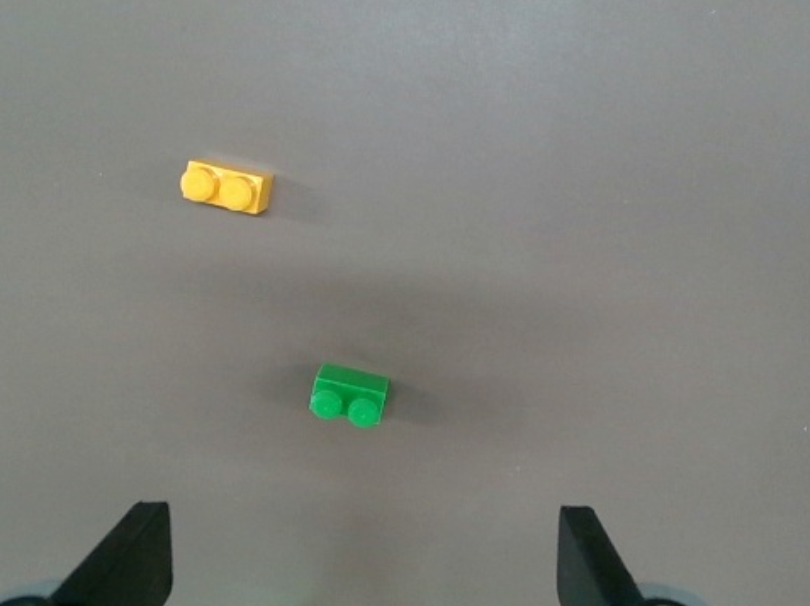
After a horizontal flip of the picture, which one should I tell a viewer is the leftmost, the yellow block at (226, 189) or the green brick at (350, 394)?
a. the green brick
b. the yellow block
a
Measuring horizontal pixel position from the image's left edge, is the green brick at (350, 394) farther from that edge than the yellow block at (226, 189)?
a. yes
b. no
a
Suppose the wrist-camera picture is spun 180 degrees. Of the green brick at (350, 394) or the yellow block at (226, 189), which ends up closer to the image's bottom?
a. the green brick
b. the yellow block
b
